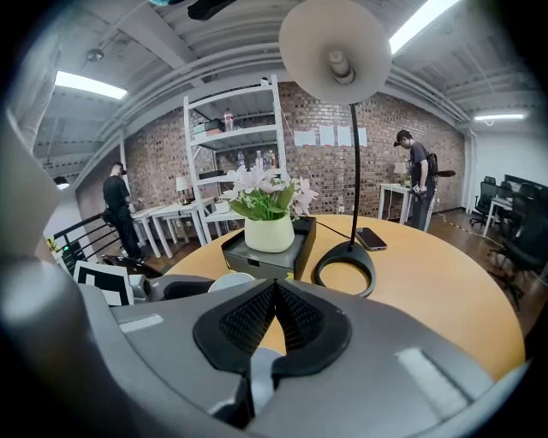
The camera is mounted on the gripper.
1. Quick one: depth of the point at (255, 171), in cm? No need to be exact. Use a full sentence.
In this image, the depth of the point at (255, 171) is roughly 25 cm.
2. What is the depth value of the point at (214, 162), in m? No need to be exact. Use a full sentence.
Measured from the camera, the point at (214, 162) is 1.64 m away.
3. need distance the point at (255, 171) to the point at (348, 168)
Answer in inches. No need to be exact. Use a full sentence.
Between the point at (255, 171) and the point at (348, 168), the distance is 75 in.
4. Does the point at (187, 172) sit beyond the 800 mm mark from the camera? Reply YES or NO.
YES
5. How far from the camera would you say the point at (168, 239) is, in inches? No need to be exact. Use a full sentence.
The depth of the point at (168, 239) is 83 in.
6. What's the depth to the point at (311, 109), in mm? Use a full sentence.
The distance between the lens and the point at (311, 109) is 1435 mm.
